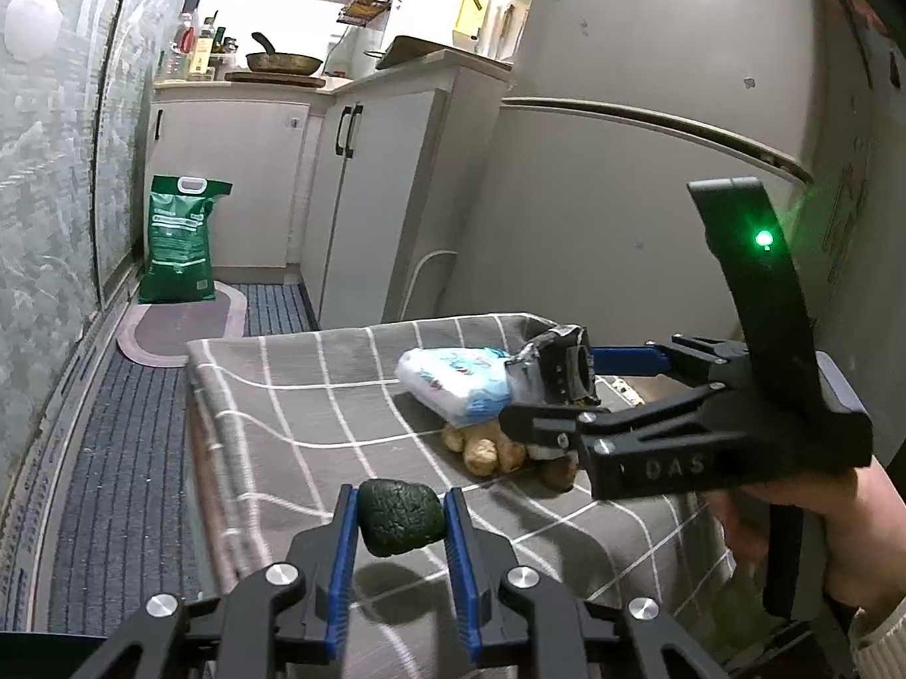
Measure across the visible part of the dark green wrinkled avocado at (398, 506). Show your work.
Real span ≈ 2.3 cm
Endpoints: (392, 479), (408, 551)
Apparent span = √((408 − 392)² + (551 − 479)²) = 74 px
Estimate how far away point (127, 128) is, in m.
0.819
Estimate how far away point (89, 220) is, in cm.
66.1
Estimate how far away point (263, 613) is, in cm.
6.5
